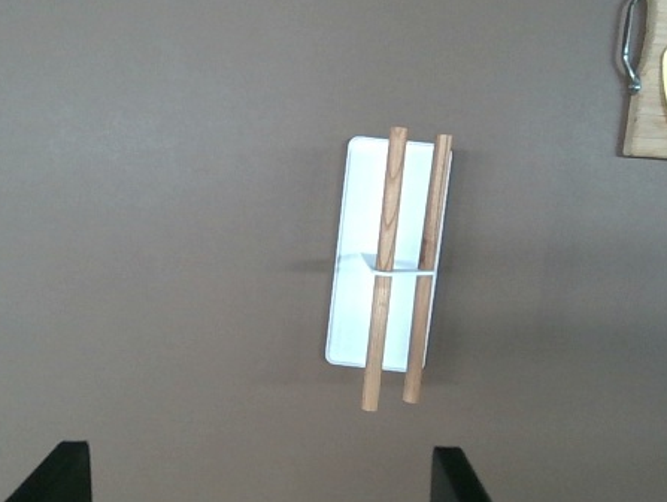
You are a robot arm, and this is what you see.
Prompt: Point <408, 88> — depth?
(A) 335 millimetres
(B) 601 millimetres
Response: (B)

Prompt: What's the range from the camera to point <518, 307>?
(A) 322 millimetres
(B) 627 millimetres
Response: (B)

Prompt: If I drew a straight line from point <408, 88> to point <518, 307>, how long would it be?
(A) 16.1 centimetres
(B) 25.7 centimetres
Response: (B)

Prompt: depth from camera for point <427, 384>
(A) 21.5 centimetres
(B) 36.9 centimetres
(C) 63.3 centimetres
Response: (C)

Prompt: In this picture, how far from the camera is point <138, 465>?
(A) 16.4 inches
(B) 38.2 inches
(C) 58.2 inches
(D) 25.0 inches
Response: (D)

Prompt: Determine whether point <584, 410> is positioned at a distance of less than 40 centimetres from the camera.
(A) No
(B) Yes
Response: (A)

